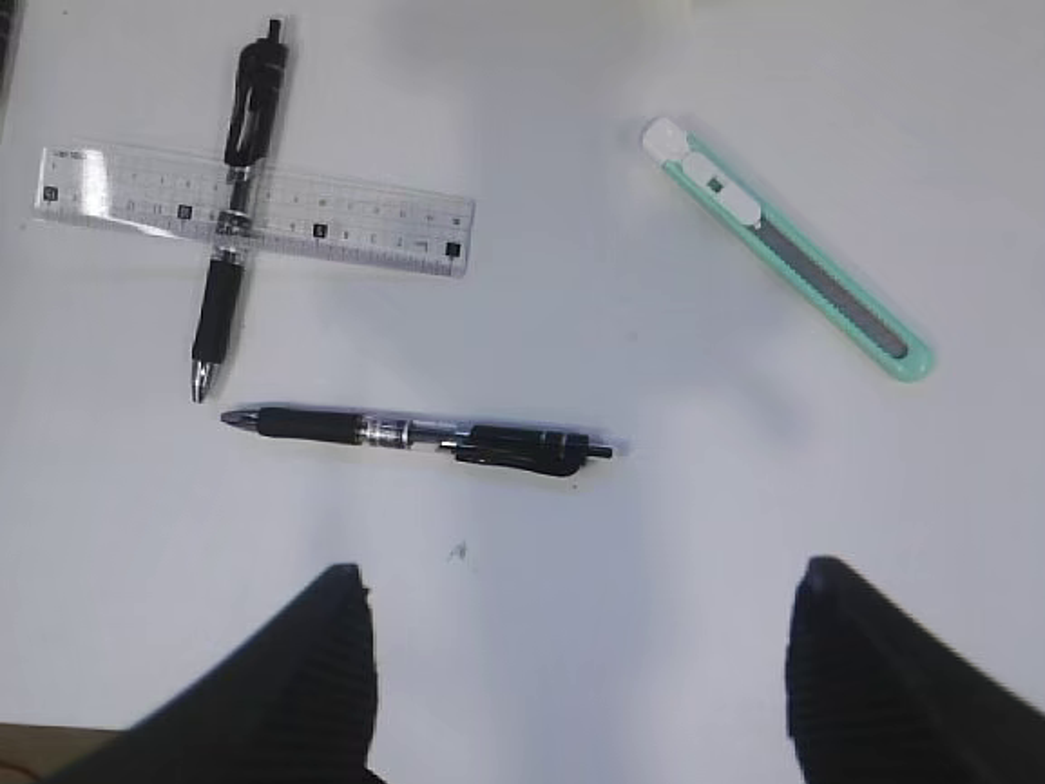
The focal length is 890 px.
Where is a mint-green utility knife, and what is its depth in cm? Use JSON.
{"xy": [694, 167], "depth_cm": 30.9}
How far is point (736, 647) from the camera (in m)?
0.316
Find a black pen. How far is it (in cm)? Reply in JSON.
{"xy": [540, 451], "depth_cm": 31.7}
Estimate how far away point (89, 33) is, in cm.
35.3
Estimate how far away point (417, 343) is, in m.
0.334
